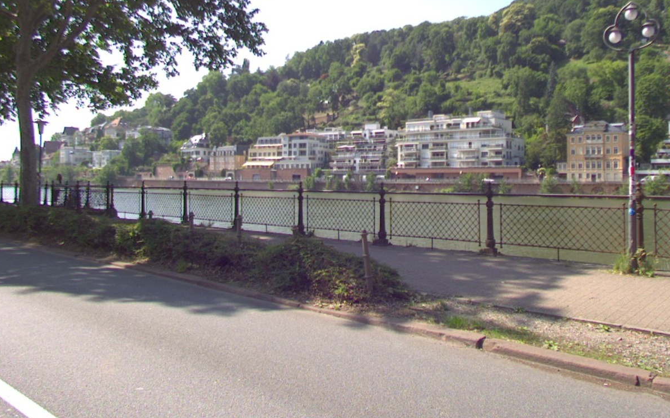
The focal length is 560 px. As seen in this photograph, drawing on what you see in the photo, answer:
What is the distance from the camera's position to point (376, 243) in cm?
1189

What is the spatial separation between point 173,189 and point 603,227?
12.4 metres

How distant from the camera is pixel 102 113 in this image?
33199mm

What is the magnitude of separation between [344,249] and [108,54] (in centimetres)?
2681

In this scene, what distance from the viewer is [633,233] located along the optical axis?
8.07 meters

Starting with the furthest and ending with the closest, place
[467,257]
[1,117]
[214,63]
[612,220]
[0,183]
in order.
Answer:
1. [1,117]
2. [0,183]
3. [214,63]
4. [467,257]
5. [612,220]

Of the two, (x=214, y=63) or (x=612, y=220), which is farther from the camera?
(x=214, y=63)

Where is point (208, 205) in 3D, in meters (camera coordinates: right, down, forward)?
(-3.59, -0.11, 15.95)

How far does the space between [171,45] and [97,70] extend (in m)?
7.03

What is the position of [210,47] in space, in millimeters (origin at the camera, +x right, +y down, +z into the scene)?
(-5225, -6607, 23092)

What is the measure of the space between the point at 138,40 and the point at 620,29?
882 inches

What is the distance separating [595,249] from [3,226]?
14.4 m

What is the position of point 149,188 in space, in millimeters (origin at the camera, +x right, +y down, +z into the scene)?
(-5983, -651, 18165)

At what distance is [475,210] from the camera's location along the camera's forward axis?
34.2 feet

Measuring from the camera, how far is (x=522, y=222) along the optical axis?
32.2 feet

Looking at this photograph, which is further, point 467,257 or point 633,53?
point 467,257

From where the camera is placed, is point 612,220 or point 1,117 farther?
point 1,117

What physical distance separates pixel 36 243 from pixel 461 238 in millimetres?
9747

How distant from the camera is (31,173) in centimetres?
1980

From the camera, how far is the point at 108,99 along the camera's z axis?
31.6 m

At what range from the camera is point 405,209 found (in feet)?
37.5

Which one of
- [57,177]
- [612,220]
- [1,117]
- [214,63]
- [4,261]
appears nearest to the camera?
[612,220]

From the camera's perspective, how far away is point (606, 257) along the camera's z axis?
9576 mm
